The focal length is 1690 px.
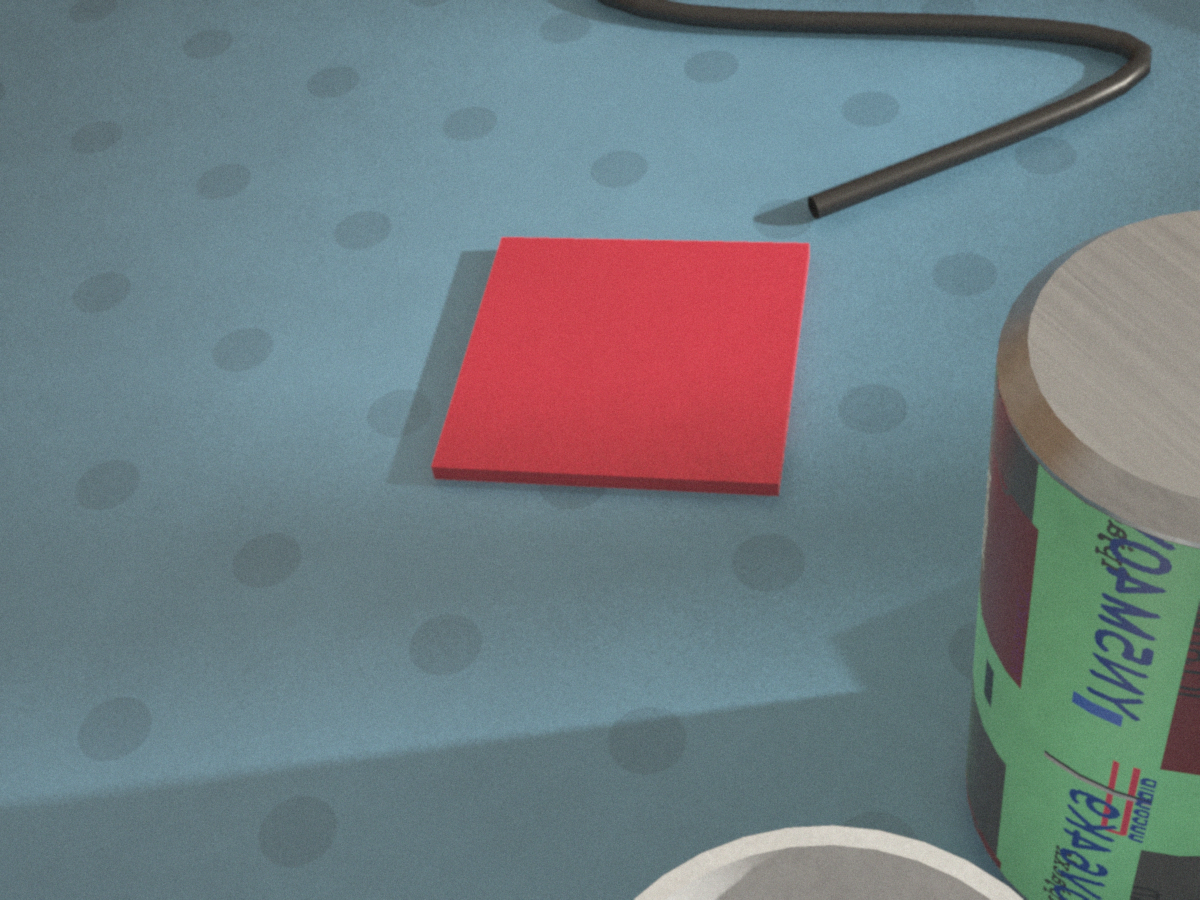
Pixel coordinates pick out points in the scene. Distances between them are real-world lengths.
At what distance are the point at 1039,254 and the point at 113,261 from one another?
25.0cm

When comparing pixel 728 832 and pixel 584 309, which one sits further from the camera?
pixel 584 309

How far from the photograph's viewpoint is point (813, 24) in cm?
49.8

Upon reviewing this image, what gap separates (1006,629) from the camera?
0.265 m

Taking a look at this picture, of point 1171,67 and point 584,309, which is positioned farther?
point 1171,67

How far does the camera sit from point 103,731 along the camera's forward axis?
14.32 inches

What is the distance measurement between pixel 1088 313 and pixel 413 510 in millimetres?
194

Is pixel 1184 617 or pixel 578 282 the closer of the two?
pixel 1184 617

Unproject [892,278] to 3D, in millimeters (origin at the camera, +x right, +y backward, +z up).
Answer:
(74, -428, 43)

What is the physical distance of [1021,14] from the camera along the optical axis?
49.6 centimetres

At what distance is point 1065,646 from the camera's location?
0.249 m

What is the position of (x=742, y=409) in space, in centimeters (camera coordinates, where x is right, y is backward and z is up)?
(3.3, -39.8, 1.0)

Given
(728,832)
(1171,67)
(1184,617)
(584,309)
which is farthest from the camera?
(1171,67)

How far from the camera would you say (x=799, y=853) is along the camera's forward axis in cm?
23.7

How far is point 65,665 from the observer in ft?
1.237

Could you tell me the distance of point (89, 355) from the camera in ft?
1.461

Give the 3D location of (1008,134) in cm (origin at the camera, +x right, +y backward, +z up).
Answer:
(10.9, -45.2, 8.4)

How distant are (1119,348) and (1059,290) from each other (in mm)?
14

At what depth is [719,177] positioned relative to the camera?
1.520ft

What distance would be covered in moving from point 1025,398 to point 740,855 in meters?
0.075

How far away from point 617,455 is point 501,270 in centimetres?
7.4

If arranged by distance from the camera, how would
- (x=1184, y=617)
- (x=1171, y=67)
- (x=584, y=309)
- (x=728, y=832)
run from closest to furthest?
(x=1184, y=617)
(x=728, y=832)
(x=584, y=309)
(x=1171, y=67)

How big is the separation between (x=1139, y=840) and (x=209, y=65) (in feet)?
1.241
